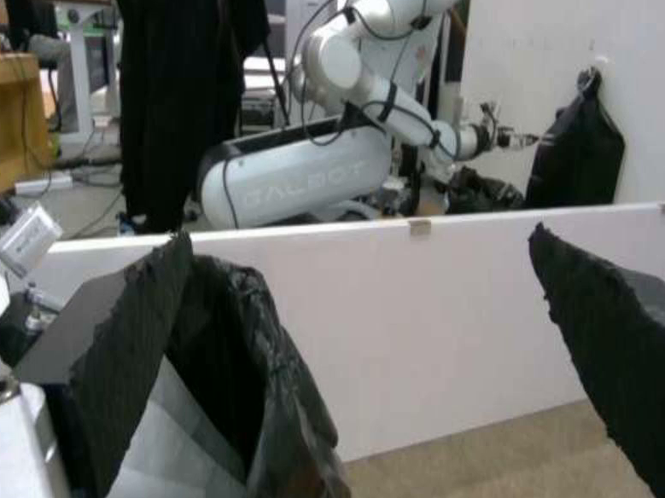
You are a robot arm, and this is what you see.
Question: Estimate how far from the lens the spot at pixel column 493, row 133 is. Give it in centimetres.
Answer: 111.2 centimetres

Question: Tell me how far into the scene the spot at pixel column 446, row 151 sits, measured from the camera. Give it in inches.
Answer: 40.6 inches

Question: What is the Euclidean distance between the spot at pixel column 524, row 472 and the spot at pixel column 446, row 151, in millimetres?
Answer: 575 millimetres

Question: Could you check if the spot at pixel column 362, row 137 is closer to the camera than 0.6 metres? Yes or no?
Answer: No

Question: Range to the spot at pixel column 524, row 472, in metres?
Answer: 0.890 metres

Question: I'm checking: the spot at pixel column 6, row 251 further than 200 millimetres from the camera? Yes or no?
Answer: Yes

